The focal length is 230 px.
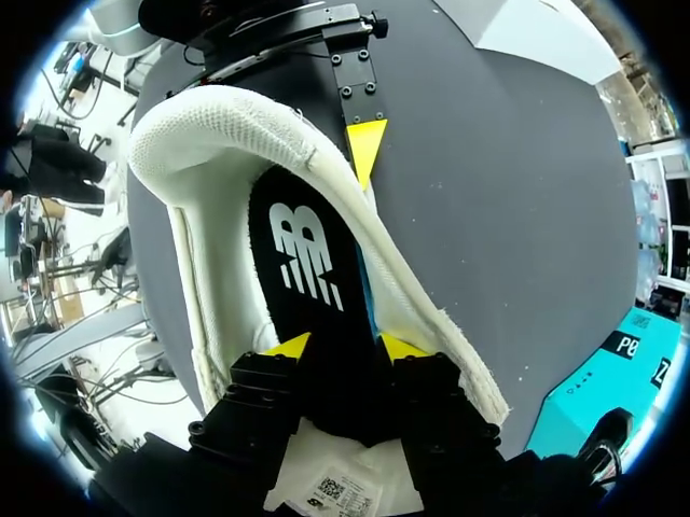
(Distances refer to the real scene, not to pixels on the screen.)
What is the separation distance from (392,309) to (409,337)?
0.017m

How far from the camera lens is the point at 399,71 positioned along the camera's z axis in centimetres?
13.6

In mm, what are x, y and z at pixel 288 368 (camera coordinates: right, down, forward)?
(-23, 45, 79)

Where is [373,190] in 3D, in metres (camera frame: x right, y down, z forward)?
(0.018, -0.042, 0.146)

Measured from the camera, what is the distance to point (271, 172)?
0.347ft

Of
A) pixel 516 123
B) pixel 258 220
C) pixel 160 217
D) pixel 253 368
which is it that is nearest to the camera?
pixel 253 368

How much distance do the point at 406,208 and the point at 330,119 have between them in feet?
0.275

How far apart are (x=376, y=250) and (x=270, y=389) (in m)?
0.065

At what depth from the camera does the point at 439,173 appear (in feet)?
0.468

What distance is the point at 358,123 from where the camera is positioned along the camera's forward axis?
97mm

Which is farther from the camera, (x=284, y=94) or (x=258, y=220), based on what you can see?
(x=284, y=94)

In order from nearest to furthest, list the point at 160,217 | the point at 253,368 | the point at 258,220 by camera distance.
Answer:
1. the point at 253,368
2. the point at 258,220
3. the point at 160,217

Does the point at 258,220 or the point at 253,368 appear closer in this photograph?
the point at 253,368

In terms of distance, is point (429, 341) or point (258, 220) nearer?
point (429, 341)

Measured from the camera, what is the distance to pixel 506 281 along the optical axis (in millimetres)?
146

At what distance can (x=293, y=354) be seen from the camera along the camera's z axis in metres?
0.093

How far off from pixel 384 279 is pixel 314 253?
44 millimetres

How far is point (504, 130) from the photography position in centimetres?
13.5

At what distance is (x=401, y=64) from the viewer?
0.135 meters

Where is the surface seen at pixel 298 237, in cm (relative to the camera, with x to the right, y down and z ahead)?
(-2.5, -0.8, 11.5)

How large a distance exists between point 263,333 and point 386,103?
175mm

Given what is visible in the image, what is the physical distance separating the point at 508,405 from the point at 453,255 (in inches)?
7.42

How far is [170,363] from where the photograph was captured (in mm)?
171
